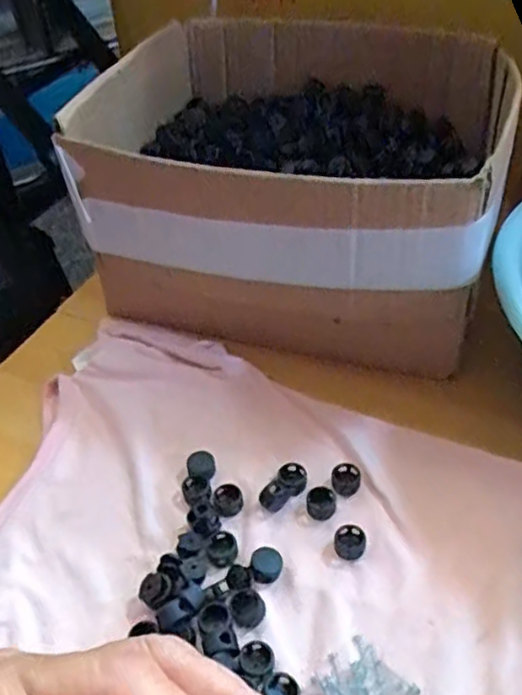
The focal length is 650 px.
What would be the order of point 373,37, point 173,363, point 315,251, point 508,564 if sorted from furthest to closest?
point 373,37
point 173,363
point 315,251
point 508,564

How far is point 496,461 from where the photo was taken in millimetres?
374

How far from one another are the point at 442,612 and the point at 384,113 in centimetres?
37.8

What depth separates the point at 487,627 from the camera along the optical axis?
1.031 ft

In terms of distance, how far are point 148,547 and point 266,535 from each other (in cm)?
6.7

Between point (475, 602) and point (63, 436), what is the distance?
26.3cm

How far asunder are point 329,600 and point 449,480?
10.1cm

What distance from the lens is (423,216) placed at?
13.76 inches

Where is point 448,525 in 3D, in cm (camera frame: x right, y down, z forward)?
(10.4, 9.9, 35.4)

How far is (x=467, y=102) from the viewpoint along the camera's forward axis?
1.660 feet

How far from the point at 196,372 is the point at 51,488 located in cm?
12.0

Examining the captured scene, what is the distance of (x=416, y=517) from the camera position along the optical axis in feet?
1.182

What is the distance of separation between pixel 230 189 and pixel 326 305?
0.320ft

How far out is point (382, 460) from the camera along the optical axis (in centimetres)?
38.6

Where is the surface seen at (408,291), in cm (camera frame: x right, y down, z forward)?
(8.8, -3.3, 38.8)

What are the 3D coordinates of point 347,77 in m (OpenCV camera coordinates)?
(0.069, -0.215, 0.524)

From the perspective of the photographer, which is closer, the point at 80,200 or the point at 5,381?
the point at 80,200

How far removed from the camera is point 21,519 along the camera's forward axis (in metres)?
0.373

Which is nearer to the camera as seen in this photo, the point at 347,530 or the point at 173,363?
the point at 347,530

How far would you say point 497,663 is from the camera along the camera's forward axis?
11.88 inches

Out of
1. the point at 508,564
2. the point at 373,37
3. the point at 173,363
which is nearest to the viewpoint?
the point at 508,564

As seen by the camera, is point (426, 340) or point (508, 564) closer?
point (508, 564)

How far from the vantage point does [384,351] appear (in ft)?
1.414
